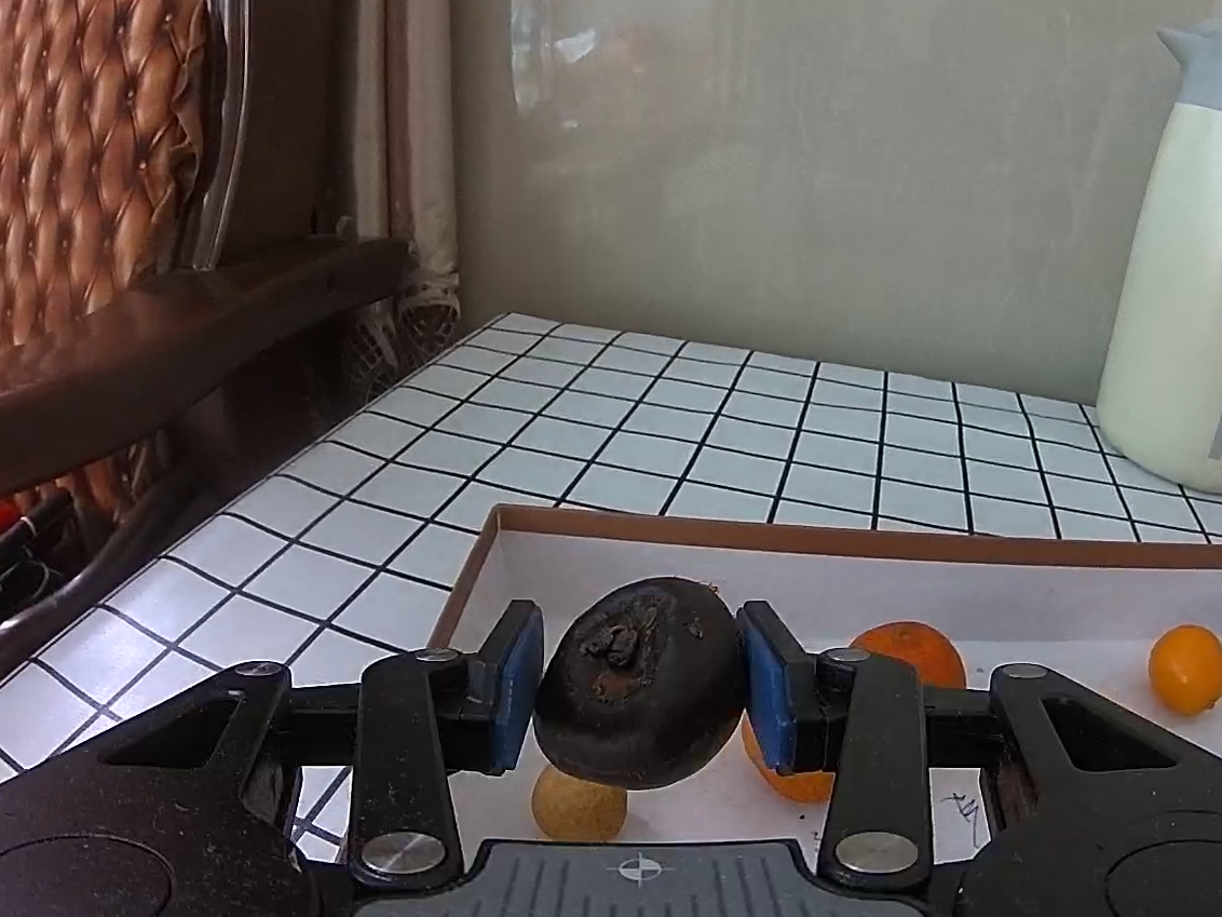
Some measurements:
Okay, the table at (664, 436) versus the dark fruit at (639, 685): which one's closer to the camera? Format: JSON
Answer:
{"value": "dark fruit"}
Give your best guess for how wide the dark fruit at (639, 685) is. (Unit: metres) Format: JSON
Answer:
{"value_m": 0.032}
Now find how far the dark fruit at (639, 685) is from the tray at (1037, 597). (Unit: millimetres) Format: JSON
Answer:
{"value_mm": 213}
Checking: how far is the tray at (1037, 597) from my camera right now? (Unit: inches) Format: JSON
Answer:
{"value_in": 10.7}
